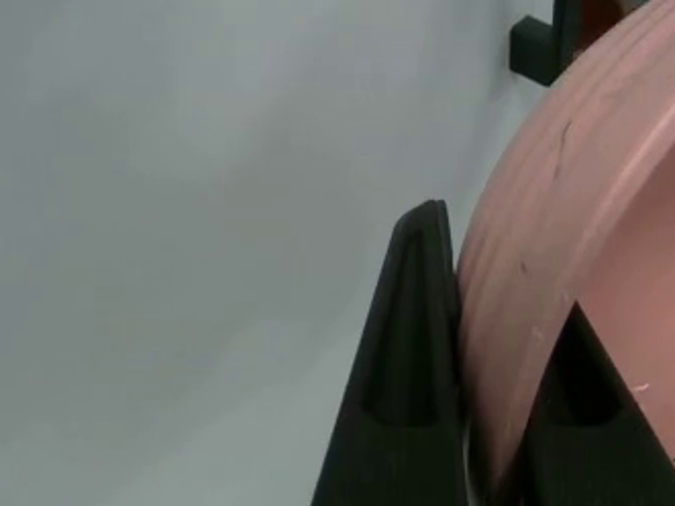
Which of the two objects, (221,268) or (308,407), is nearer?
(221,268)

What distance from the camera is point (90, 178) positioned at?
0.149 metres

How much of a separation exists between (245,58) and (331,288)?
93mm

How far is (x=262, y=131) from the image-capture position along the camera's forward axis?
0.171 m

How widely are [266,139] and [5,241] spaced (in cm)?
6.3

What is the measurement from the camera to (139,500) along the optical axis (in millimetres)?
222

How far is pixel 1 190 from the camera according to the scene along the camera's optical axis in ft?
0.453

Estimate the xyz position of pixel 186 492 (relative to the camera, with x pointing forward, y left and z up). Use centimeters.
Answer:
(23.7, 5.1, -8.3)

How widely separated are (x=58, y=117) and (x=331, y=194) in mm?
84

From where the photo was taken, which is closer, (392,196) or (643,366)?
(643,366)

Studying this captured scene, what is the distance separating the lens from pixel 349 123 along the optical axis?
0.190 meters

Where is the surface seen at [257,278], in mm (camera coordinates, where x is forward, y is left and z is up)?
(201, 22, -8)

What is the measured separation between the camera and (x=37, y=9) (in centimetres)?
12.3

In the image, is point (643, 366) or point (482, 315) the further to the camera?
point (643, 366)

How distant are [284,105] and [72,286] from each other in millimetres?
66

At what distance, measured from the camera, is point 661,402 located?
0.143 metres

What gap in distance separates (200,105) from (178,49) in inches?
0.57

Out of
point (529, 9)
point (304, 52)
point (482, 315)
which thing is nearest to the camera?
point (482, 315)

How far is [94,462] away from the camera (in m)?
0.199

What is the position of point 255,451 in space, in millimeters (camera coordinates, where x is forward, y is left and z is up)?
(254, 29, -74)

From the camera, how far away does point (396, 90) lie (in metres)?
0.196

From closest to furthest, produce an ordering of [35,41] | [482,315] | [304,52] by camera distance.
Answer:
[482,315] < [35,41] < [304,52]
